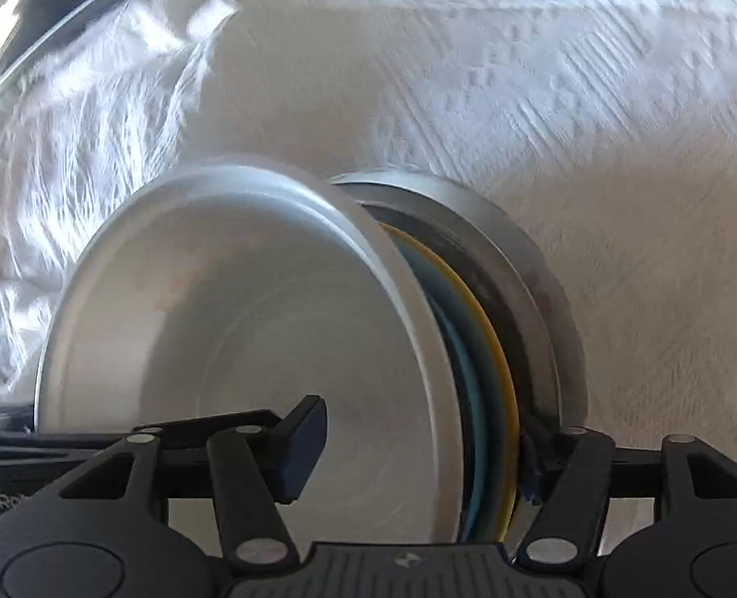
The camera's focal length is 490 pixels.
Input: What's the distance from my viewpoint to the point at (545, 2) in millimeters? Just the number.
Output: 207
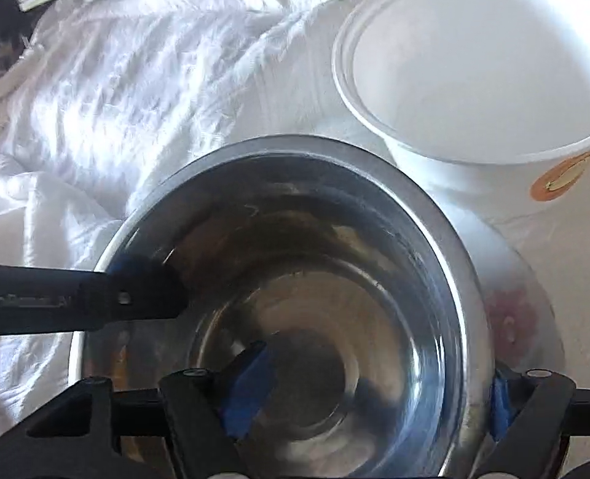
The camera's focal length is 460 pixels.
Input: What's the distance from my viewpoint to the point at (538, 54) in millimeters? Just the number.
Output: 214
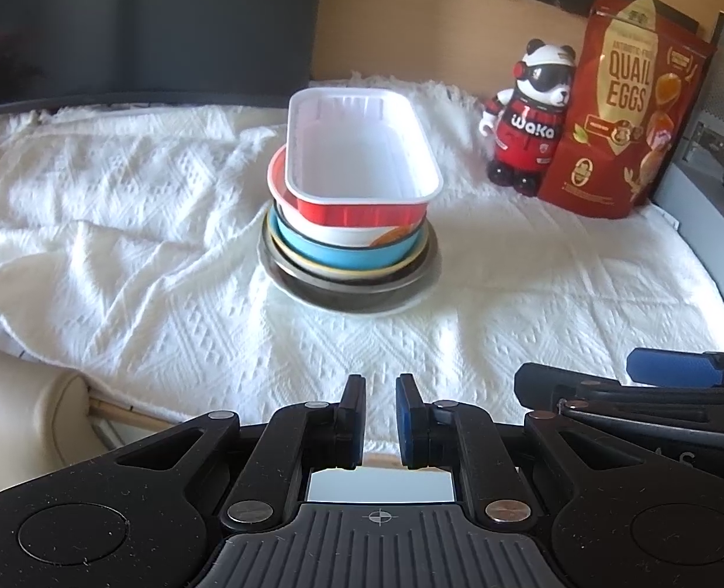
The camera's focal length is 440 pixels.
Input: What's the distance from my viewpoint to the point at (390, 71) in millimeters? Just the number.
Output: 646
